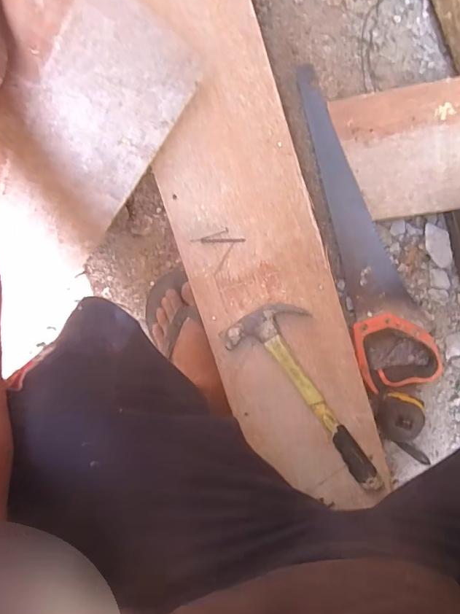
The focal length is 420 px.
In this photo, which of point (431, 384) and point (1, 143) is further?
point (431, 384)

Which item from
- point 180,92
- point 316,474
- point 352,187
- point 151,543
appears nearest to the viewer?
point 151,543

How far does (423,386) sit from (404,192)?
1.051ft

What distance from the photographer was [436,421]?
686 millimetres

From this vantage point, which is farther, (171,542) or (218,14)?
(218,14)

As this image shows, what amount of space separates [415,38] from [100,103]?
507 millimetres

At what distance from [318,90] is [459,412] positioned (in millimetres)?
565

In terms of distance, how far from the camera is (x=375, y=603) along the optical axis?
0.291 meters

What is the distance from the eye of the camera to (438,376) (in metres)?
0.655

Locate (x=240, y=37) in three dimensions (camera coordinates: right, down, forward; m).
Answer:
(0.017, -0.317, 0.517)

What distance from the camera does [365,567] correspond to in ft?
1.147

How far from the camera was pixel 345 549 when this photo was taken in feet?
1.201

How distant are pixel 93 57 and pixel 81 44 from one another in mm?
13

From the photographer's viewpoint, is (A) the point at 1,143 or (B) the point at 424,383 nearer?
(A) the point at 1,143

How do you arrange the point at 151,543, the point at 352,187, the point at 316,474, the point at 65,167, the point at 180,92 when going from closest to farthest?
1. the point at 151,543
2. the point at 180,92
3. the point at 65,167
4. the point at 316,474
5. the point at 352,187

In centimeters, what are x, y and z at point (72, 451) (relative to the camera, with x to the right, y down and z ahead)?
(-9.9, 9.4, 28.5)

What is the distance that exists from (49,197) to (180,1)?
10.91 inches

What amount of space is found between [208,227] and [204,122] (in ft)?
0.408

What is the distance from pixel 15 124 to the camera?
1.525 ft

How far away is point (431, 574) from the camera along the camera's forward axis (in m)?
0.357

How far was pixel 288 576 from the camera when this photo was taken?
31.4 centimetres

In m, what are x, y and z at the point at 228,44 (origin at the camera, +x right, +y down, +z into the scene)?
(0.003, -0.309, 0.520)

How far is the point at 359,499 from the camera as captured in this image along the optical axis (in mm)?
536
